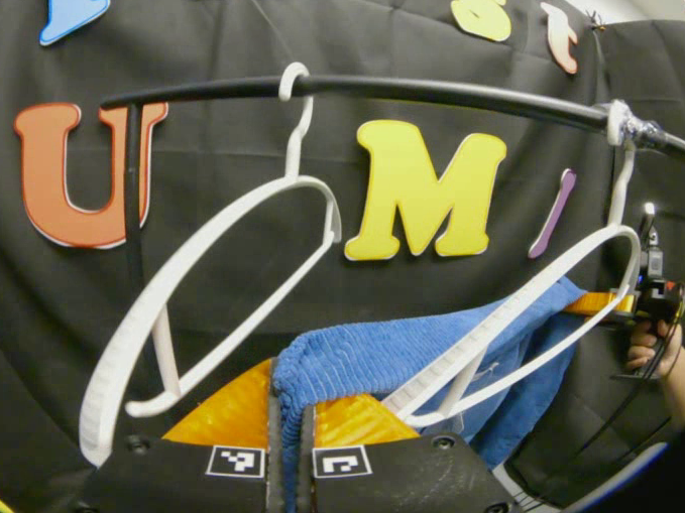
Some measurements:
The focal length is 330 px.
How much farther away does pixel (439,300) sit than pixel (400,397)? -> approximately 567 mm
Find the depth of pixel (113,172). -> approximately 383 mm
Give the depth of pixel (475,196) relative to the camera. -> approximately 605 mm
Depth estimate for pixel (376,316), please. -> approximately 635 mm
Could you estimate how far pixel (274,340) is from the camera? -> approximately 577 mm
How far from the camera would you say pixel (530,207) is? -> approximately 644 mm
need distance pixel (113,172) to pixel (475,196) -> approximately 659 mm
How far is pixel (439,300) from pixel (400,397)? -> approximately 600 mm
